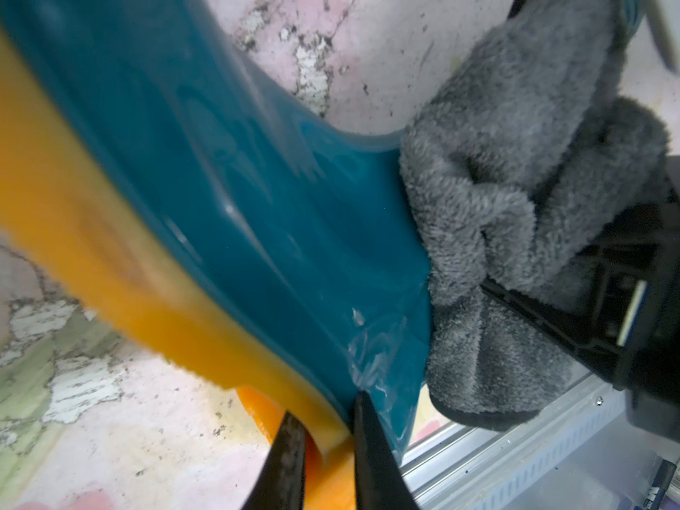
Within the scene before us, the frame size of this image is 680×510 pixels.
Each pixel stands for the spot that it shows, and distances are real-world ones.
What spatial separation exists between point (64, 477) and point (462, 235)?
189mm

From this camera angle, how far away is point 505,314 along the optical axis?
142mm

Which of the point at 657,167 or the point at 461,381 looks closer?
the point at 657,167

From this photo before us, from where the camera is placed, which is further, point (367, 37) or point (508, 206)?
point (367, 37)

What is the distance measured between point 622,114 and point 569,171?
0.02m

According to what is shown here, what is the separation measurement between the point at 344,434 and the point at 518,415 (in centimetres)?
11.8

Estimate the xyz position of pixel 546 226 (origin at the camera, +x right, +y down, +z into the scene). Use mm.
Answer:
(80, -11, 115)

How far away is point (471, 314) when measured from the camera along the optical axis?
14.4 centimetres

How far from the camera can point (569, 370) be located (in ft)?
0.48

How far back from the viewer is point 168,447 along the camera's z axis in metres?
0.13

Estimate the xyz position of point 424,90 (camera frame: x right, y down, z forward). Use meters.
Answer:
(0.042, -0.077, 0.143)

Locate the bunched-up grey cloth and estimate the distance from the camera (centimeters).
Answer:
(513, 185), 11.0 centimeters

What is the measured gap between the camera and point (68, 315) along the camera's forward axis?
10.2 centimetres

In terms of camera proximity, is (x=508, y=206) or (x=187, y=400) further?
(x=187, y=400)

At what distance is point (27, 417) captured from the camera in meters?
0.10

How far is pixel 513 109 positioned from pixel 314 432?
0.396 feet

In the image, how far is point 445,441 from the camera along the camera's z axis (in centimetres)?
22.6

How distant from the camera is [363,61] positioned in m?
0.13
